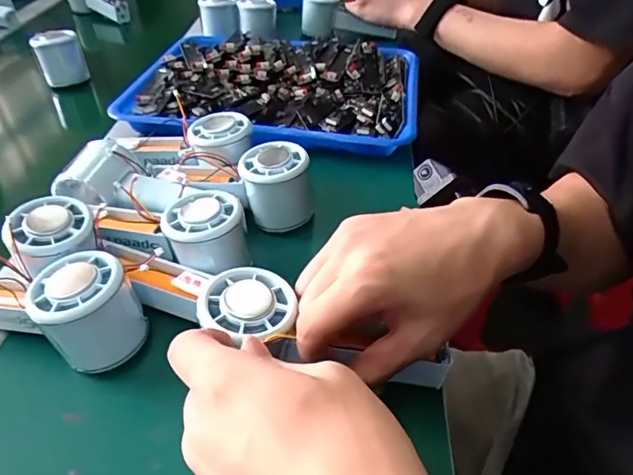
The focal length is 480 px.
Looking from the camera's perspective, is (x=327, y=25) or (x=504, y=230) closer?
(x=504, y=230)

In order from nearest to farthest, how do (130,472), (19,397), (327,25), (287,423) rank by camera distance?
(287,423), (130,472), (19,397), (327,25)

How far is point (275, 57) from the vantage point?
61.7 centimetres

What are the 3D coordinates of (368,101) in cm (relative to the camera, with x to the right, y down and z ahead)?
(6.2, -16.2, 57.6)

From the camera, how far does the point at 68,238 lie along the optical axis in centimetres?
31.9

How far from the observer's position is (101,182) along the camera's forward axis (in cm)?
38.5

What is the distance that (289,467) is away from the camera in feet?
0.488

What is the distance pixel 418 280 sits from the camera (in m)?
0.246

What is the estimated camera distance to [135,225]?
14.43 inches

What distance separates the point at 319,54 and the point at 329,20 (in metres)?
0.165

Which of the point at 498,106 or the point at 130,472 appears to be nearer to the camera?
the point at 130,472

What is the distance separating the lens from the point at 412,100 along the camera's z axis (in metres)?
0.549

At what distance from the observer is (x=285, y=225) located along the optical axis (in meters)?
0.402

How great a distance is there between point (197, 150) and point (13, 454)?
0.839 ft

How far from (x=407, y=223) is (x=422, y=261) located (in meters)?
0.028

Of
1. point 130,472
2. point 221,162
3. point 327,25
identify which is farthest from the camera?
point 327,25

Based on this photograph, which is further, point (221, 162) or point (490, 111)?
point (490, 111)

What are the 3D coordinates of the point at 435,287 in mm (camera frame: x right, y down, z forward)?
(61, 26, 249)

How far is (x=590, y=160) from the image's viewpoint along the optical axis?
0.380m

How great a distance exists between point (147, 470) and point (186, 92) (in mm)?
434

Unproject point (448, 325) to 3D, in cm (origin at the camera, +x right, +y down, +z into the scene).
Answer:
(7.0, 4.7, 25.8)

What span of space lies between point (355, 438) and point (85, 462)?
0.190 m

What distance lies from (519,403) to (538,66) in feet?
1.355
